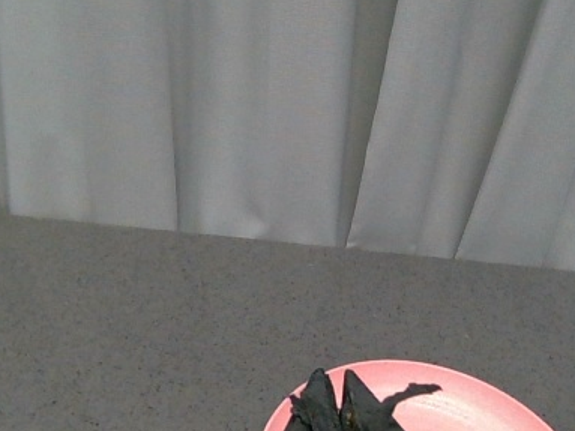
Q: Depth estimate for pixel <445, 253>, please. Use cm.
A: Depth: 70.5 cm.
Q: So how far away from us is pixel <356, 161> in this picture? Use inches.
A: Its depth is about 26.4 in.
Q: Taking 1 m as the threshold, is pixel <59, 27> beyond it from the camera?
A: nope
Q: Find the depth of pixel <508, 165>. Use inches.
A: Close to 24.9 in.
